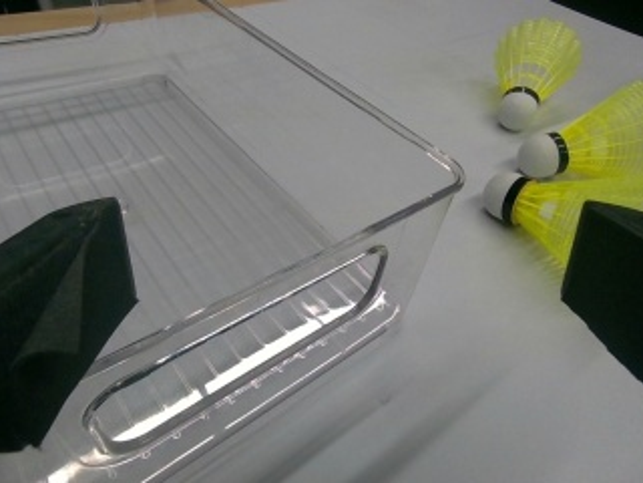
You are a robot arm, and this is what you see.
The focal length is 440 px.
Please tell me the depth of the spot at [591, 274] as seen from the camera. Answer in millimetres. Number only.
81
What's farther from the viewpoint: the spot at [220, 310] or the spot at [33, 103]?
spot at [33, 103]
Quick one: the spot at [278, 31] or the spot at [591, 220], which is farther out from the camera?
spot at [278, 31]
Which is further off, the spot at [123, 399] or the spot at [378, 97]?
spot at [378, 97]
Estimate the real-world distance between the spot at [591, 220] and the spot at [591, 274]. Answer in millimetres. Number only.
10
